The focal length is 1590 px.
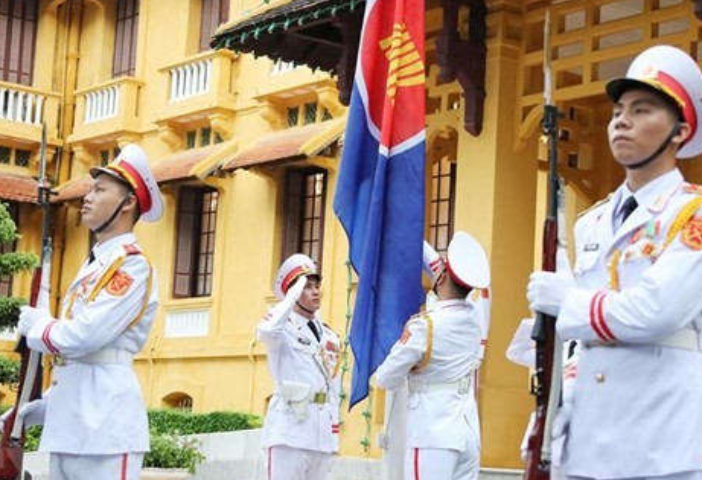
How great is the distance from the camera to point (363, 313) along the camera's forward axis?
809 cm

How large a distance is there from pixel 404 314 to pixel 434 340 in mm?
1407

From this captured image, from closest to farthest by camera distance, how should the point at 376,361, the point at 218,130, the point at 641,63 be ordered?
the point at 641,63 → the point at 376,361 → the point at 218,130

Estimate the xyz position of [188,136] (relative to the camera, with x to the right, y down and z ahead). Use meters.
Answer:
(-2.53, -1.61, 24.64)

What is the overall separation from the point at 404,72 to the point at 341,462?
8.21 metres

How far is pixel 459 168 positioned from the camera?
14511mm

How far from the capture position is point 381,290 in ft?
26.7

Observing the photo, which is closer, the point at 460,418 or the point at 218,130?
the point at 460,418

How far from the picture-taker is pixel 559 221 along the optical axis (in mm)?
5717

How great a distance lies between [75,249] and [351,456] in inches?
452

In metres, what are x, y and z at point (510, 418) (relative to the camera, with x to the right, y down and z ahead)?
(1.42, 1.58, 14.11)

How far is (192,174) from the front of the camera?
22.8 m

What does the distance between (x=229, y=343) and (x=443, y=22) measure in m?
9.43

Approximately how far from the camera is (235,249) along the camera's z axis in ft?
75.5

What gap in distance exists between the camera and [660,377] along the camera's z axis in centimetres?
501

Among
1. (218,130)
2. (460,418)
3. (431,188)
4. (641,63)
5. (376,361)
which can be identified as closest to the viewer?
(641,63)

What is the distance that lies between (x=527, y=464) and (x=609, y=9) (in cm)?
926

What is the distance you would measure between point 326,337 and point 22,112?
16.3m

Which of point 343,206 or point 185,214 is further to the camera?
point 185,214

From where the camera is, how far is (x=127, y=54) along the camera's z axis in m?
26.5

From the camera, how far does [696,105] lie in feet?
17.2

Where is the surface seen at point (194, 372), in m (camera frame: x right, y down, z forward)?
(-2.30, 1.94, 23.31)

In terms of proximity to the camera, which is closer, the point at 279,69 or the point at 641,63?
the point at 641,63
